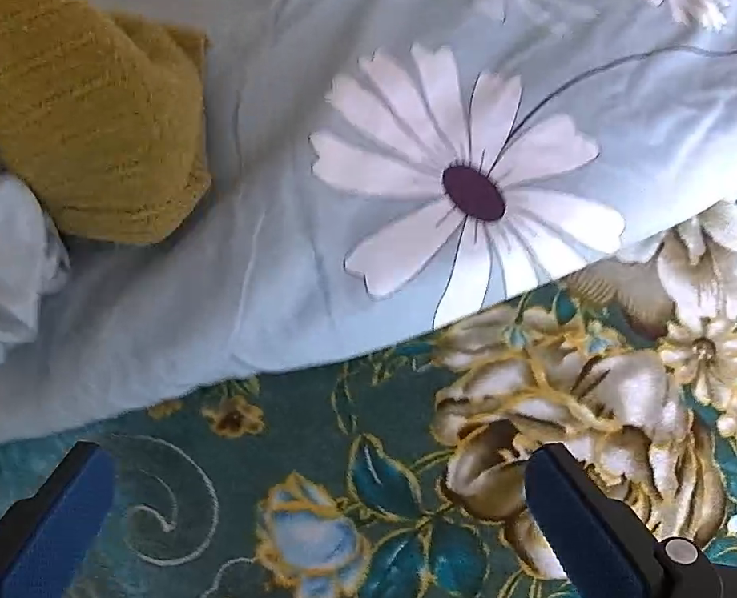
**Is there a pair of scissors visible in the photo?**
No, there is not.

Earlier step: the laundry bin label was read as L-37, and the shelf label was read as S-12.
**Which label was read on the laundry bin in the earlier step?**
L-37

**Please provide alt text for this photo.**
A robot gripper faces a pale blue floral fabric and a mustard-coloured cloth lying on a dark green flowered textile.

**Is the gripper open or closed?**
It is open.

**At what distance from the camera does the pale blue duvet located at (480, 21) appear?**
Somewhere near 0.337 m.

